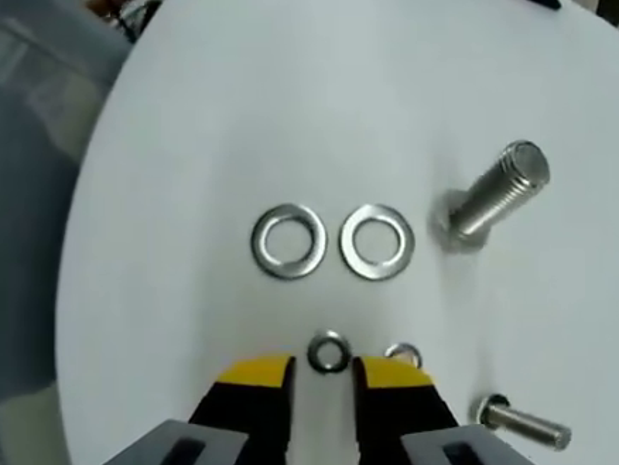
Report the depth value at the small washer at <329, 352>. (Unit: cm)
Somewhere near 12.4 cm.
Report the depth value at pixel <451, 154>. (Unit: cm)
Somewhere near 15.0 cm.
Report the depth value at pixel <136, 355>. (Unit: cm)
Somewhere near 12.5 cm.
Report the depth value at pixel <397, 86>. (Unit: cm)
Somewhere near 16.6 cm.
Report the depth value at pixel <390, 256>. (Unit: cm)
Somewhere near 13.5 cm.
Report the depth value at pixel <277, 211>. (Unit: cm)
Somewhere near 14.3 cm.
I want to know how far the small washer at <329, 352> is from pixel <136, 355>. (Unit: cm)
Around 9.7 cm, point to point.
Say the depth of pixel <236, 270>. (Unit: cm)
Approximately 13.6 cm.
